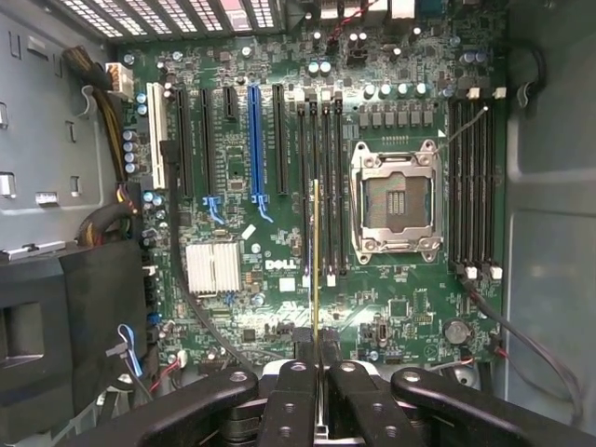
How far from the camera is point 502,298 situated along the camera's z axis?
0.315 metres

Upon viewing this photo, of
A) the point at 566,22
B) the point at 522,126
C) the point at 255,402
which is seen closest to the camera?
the point at 255,402

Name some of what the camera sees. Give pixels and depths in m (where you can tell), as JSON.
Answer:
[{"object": "ram", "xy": [317, 270]}, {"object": "empty processor socket", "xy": [398, 202], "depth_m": 0.309}]

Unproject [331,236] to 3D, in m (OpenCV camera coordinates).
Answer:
(0.030, 0.007, 0.314)

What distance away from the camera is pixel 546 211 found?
0.258 metres

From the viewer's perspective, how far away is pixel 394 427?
0.077 metres

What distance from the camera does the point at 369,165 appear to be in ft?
1.003

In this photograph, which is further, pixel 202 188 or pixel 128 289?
pixel 202 188

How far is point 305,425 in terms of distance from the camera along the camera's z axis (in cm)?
7.8

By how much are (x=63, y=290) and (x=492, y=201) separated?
0.317 meters

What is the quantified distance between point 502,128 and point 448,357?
202 millimetres

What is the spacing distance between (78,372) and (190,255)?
0.397 feet

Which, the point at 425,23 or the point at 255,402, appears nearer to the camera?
the point at 255,402

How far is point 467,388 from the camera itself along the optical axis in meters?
0.096

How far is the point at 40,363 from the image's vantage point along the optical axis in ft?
0.660

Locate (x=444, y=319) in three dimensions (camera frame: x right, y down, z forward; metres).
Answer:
(0.130, 0.081, 0.320)

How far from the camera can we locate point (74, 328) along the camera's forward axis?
0.711 feet

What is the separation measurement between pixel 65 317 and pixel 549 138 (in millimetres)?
335
